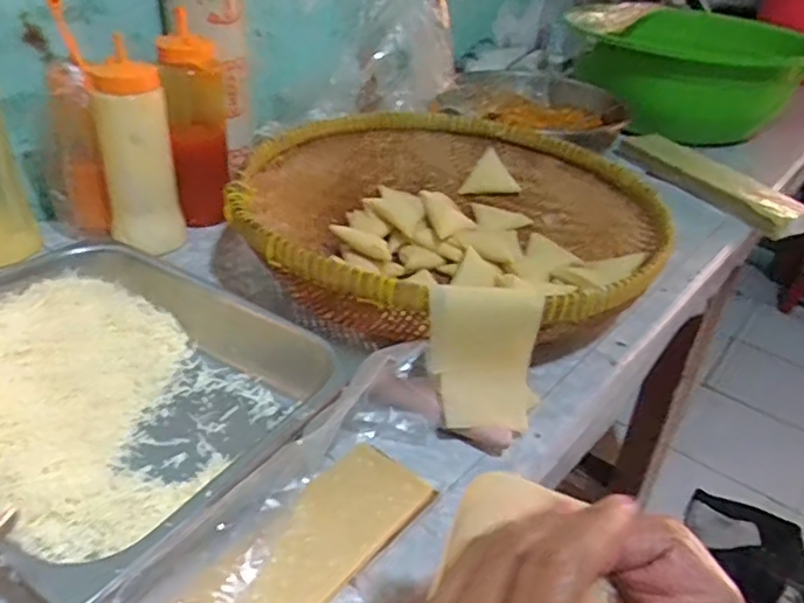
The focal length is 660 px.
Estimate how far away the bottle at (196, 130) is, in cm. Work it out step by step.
Opposite edges: (178, 7), (214, 225)
True size ≈ 25.1 cm
Apparent size = sqrt((214 - 178)^2 + (225 - 7)^2) = 221 px
Depth = focal length * true size / apparent size = 660 * 25.1 / 221 = 75.0 cm
